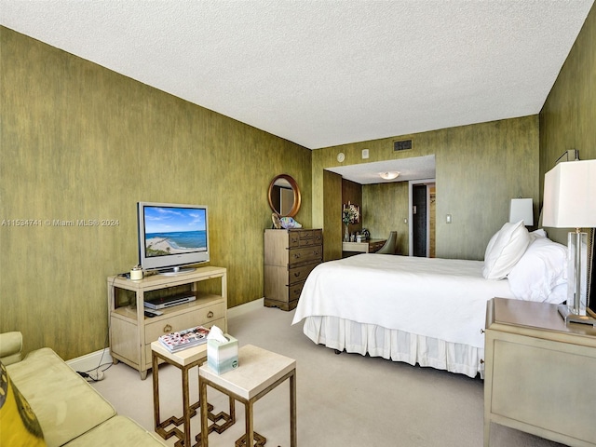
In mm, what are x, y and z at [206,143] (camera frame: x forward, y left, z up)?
(3455, 1051, 912)

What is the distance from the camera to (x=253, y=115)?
12.0ft

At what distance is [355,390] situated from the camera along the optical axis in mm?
2133

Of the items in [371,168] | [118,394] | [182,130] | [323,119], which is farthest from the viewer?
[371,168]

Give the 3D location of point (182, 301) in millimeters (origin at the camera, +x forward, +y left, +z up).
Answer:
(2734, 1043, -705)

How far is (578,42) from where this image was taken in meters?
2.07

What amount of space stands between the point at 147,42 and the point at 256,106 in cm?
136

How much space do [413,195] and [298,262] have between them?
11.9ft

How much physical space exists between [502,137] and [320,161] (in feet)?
8.64

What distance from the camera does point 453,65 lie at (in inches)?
97.8

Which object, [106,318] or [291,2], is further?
[106,318]

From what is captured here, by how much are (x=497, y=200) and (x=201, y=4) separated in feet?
12.8

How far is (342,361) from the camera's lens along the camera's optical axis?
2.57m

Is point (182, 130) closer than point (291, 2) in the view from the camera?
No

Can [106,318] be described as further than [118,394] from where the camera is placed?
Yes

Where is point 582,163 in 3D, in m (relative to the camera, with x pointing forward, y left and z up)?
(1.33, -1.26, 0.27)

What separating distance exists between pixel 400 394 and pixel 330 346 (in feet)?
2.51

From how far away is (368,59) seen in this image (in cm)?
238

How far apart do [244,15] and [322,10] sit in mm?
484

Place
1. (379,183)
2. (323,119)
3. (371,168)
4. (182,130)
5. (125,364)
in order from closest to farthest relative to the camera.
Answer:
(125,364) → (182,130) → (323,119) → (371,168) → (379,183)

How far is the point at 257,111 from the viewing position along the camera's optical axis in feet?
11.6

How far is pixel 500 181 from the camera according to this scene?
3.86 meters

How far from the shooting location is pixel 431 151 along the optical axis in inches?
168
